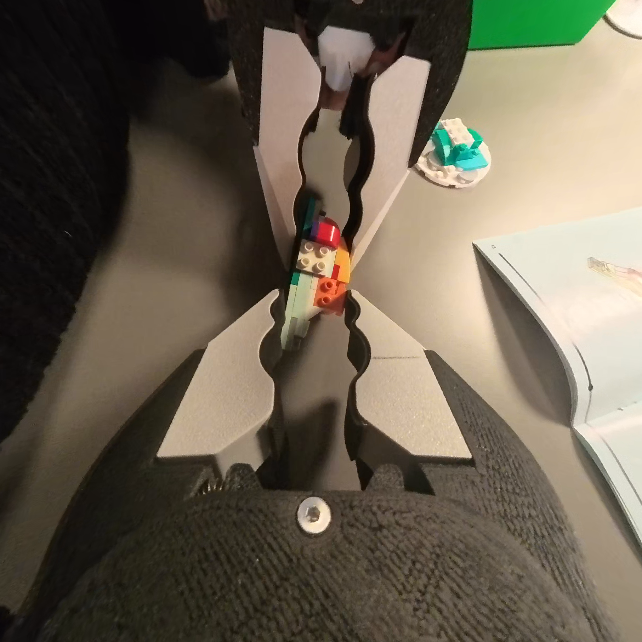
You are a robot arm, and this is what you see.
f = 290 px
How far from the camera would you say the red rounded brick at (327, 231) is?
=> 14.1 centimeters.
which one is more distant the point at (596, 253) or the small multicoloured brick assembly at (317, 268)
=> The point at (596, 253).
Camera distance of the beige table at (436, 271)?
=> 18.3 centimeters.
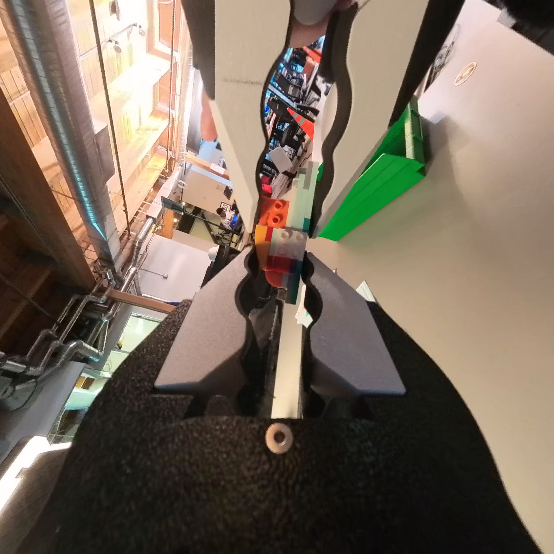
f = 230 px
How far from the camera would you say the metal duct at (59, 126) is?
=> 216.2 centimeters.
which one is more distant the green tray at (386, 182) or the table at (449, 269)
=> The green tray.
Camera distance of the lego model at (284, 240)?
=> 12.5 centimeters.
